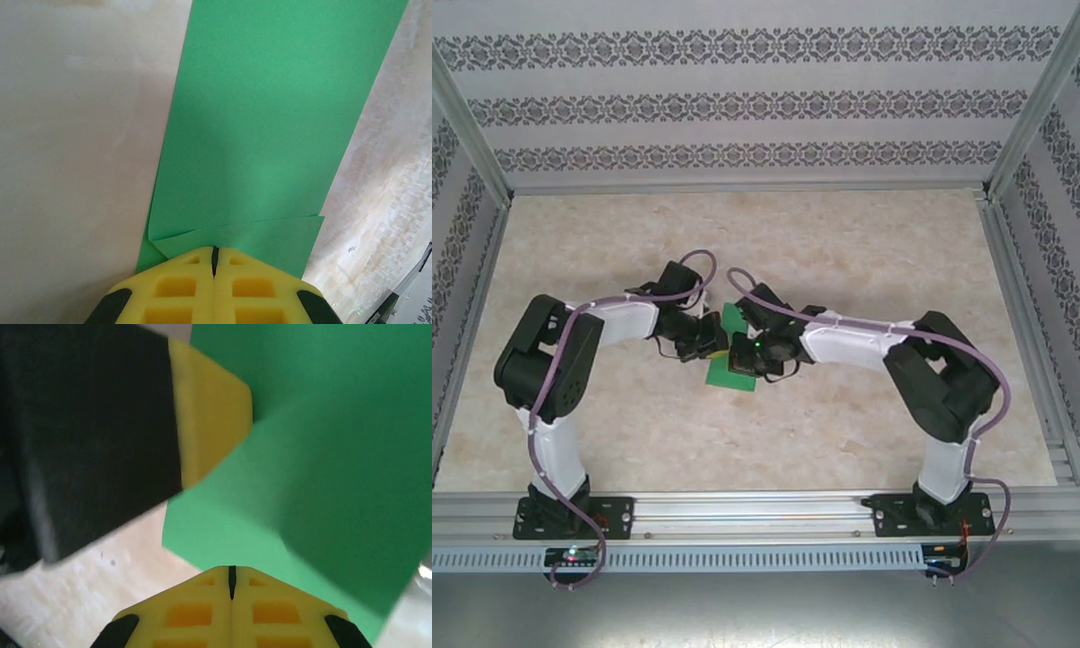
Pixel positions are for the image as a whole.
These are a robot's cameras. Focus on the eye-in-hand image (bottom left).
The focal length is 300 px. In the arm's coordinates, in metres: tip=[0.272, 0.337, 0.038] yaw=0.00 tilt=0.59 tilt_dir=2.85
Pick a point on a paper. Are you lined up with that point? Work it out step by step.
Paper: pixel (329, 437)
Spot straight below the gripper: (267, 547)
Offset right in the picture ≈ 0.019 m
Offset up in the picture ≈ 0.044 m
Picture right, in the arm's axes = (cos(yaw), sin(yaw)) = (cos(0.00), sin(0.00)) = (1.000, 0.000)
Picture up, in the arm's axes = (-sin(yaw), cos(yaw)) = (0.000, 1.000)
Move = offset right × picture right + offset up × picture up = 0.019 × (1.000, 0.000) + 0.044 × (0.000, 1.000) = (0.019, 0.044) m
Goal = tip + move = (0.272, 0.337) + (0.019, 0.044) = (0.291, 0.381) m
Distance to move = √(0.019² + 0.044²) = 0.048 m
Lined up (within 0.02 m)? 0.048 ≥ 0.02, so no
